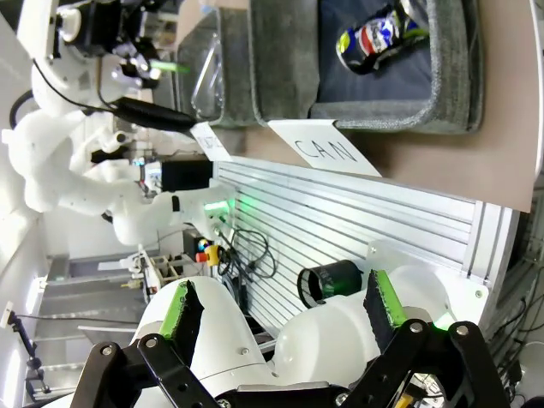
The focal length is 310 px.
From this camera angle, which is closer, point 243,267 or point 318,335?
point 318,335

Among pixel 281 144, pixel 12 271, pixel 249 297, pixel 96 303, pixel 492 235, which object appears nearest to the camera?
pixel 492 235

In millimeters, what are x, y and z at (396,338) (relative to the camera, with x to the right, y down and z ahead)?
(41, 43, 90)

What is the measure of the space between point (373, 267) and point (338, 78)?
289 millimetres

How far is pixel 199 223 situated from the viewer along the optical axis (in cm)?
103.0

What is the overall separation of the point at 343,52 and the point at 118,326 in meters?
4.40

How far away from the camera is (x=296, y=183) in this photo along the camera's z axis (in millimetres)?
668

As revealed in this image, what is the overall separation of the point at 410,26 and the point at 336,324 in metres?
0.32

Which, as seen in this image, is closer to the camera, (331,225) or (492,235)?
(492,235)

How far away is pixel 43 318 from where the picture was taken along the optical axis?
3439mm

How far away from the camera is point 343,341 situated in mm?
286

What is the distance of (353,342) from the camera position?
28.8 cm

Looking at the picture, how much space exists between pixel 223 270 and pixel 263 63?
85.1cm

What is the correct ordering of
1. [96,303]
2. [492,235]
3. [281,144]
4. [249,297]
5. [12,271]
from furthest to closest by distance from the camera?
1. [96,303]
2. [12,271]
3. [249,297]
4. [281,144]
5. [492,235]

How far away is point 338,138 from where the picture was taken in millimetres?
330

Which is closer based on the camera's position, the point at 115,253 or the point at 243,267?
the point at 243,267

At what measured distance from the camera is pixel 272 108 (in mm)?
454

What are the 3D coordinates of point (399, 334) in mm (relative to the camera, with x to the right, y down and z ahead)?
(42, 43, 91)

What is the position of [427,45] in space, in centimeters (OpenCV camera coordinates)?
(16.0, -16.4, 26.4)

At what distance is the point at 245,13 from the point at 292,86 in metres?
0.17

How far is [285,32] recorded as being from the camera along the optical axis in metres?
0.43

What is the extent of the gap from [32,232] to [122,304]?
2.06 meters

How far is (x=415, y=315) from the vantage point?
0.352 ft
